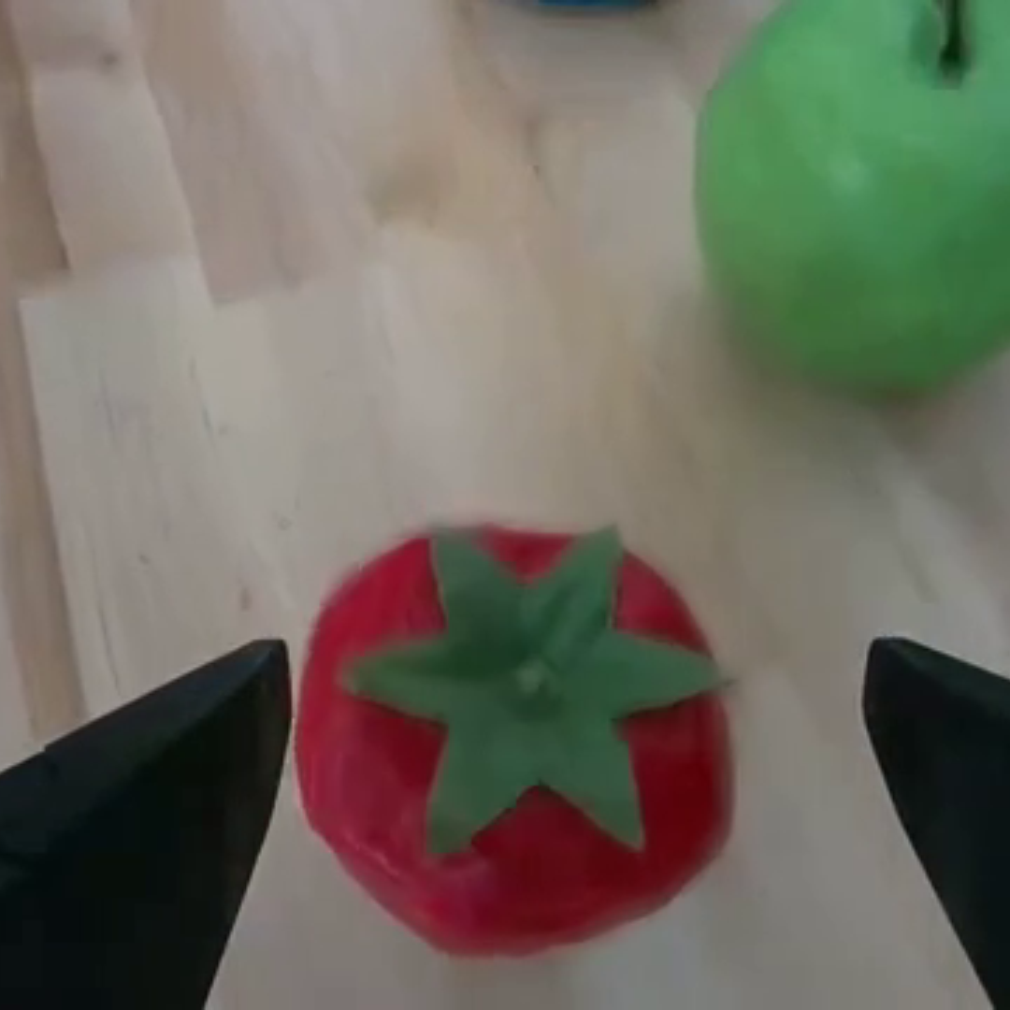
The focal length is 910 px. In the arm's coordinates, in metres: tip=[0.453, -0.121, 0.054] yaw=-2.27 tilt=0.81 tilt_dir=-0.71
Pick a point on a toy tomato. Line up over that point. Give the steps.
Toy tomato: at (520, 736)
Spot straight below the gripper: (580, 688)
Error right in the image ≈ -0.007 m
Error up in the image ≈ -0.006 m
Image right, in the arm's axes = (cos(yaw), sin(yaw)) = (cos(-2.27), sin(-2.27)) = (-0.644, -0.765)
Image up, in the arm's axes = (-sin(yaw), cos(yaw)) = (0.765, -0.644)
Move = error right × image right + error up × image up = -0.007 × (-0.644, -0.765) + (-0.006) × (0.765, -0.644) = (0.000, 0.009) m
Target = tip + move = (0.453, -0.121) + (0.000, 0.009) = (0.453, -0.112) m
Distance to move = √(0.000² + 0.009²) = 0.009 m
Lined up to begin with (within 0.02 m)? 0.009 < 0.02, so yes
